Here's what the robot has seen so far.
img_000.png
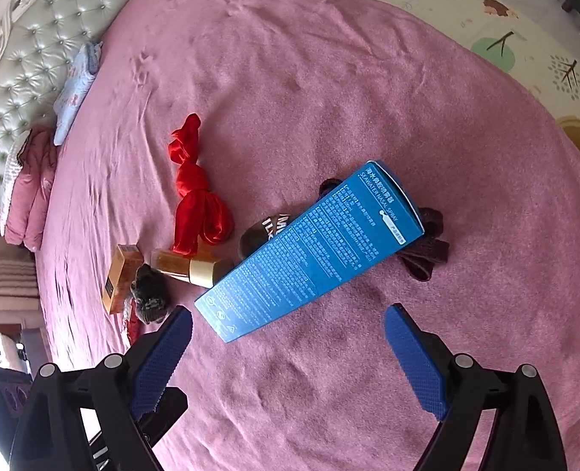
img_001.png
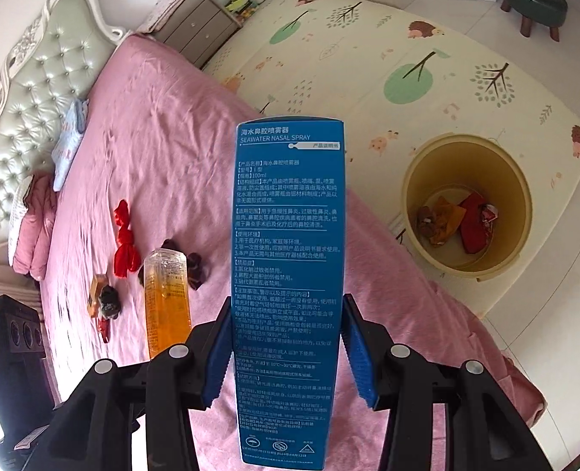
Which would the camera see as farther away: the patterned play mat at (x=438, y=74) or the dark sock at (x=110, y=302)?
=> patterned play mat
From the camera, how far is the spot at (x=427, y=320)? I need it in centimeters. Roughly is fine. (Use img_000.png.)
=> 17
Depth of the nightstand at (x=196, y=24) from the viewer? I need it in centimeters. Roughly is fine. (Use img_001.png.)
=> 111
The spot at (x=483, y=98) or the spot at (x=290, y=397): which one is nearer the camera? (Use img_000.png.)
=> spot at (x=483, y=98)
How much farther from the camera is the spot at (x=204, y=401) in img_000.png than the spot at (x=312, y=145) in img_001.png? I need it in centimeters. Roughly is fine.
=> 17
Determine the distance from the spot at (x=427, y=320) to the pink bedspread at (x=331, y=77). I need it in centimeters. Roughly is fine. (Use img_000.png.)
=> 23
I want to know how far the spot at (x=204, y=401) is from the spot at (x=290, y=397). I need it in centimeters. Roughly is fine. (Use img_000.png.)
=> 14
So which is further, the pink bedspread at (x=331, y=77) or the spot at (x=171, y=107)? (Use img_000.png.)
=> spot at (x=171, y=107)
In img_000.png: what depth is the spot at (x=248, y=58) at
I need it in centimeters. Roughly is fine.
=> 27
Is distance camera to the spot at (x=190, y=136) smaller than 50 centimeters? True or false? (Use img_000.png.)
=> True.
